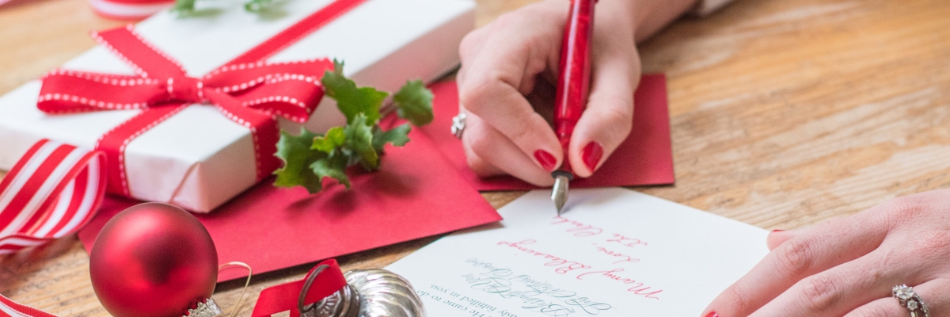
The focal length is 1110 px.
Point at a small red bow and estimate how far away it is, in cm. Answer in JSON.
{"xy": [182, 88], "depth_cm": 48.3}
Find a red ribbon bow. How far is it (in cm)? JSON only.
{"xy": [180, 89], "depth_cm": 48.3}
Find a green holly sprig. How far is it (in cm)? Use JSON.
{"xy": [350, 136], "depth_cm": 46.8}
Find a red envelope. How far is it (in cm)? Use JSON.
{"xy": [336, 213], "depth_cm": 45.4}
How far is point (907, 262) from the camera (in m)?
0.370
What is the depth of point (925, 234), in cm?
37.7
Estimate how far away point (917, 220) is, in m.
0.382
